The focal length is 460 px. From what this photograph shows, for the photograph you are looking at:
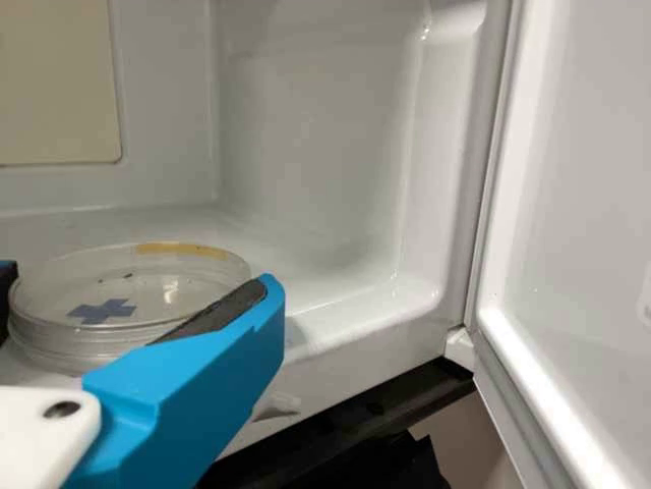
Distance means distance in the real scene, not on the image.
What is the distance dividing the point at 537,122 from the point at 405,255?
0.273 ft

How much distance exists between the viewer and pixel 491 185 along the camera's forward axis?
196 mm

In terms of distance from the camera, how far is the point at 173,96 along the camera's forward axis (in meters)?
0.324

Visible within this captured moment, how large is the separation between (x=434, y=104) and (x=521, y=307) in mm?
93

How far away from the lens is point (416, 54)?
204mm

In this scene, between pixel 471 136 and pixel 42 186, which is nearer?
pixel 471 136

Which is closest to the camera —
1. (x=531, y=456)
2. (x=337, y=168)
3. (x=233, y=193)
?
(x=531, y=456)

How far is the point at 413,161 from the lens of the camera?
21.4 cm

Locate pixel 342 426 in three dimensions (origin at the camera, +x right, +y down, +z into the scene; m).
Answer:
(0.007, 0.080, 0.201)

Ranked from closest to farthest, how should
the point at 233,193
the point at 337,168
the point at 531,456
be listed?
1. the point at 531,456
2. the point at 337,168
3. the point at 233,193

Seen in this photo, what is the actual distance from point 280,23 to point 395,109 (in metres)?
0.106

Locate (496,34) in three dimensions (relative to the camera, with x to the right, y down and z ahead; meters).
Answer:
(0.067, -0.082, 0.180)

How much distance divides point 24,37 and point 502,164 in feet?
0.905

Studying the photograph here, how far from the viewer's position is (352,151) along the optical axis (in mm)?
245

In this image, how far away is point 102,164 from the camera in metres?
0.320

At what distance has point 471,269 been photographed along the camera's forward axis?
0.211 metres

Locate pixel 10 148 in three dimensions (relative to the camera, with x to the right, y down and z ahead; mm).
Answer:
(-198, -60, 289)

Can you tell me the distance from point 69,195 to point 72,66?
84 mm

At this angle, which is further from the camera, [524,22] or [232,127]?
[232,127]

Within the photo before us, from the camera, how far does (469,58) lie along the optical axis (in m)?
0.184

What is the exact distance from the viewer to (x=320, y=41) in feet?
0.822

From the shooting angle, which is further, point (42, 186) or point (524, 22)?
point (42, 186)

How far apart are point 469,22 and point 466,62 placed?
0.048ft
